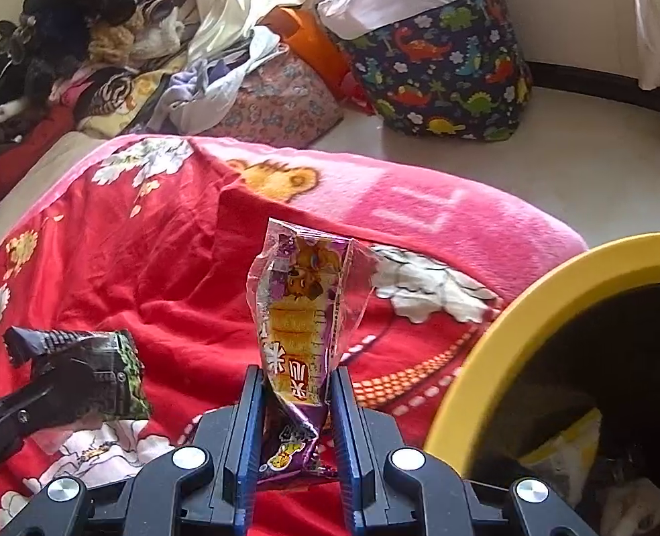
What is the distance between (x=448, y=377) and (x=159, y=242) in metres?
0.27

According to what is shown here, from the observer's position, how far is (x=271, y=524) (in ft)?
0.57

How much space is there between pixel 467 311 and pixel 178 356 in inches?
7.11

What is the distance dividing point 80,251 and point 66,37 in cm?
144.9

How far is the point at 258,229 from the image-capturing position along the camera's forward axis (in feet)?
0.98

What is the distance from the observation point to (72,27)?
47.89 inches

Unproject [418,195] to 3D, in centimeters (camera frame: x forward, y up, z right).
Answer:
(29.8, 5.4, 6.6)

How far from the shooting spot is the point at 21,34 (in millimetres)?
1154

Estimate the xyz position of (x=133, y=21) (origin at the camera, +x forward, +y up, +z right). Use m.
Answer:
(1.310, 1.013, -0.772)

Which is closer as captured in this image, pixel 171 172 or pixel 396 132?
pixel 171 172

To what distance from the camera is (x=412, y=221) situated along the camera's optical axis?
28.0cm

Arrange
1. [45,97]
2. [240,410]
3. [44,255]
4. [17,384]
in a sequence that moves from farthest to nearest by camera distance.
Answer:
1. [45,97]
2. [44,255]
3. [17,384]
4. [240,410]

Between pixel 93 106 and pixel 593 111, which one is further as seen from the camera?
pixel 93 106

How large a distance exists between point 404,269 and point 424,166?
985mm

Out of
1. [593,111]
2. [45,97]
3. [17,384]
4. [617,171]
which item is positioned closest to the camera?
[17,384]

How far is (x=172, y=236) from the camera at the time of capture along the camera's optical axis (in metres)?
0.34

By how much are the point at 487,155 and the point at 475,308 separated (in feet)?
3.27

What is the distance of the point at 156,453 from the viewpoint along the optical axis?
0.21m

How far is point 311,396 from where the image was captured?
0.11 metres

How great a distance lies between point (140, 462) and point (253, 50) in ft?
4.53

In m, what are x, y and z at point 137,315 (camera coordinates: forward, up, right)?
(0.317, -0.040, -0.161)

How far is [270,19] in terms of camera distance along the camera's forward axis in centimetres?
135.2

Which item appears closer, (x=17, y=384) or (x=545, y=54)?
(x=17, y=384)
